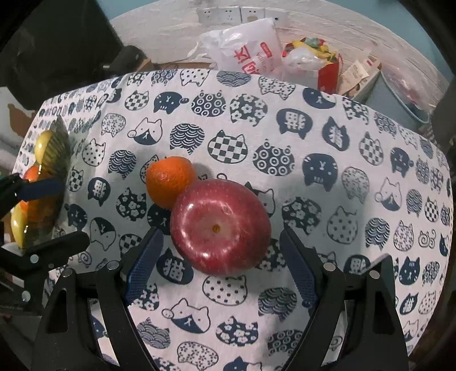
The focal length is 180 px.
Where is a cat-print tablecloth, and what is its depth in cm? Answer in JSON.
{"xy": [328, 200], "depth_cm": 14.7}
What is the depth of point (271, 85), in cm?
16.7
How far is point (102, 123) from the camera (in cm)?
19.4
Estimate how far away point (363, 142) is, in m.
0.141
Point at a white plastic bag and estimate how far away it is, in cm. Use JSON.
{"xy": [248, 48], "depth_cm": 43.2}
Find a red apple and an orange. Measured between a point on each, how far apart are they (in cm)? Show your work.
Red apple: at (221, 228), depth ≈ 10.0 cm
Orange: at (170, 180), depth ≈ 13.3 cm
Difference in the image plane ≈ 4.9 cm
Depth difference = 13.3 - 10.0 = 3.3 cm
Total distance = √(difference in the image plane² + depth difference²) = √(4.9² + 3.3²) = 5.9 cm
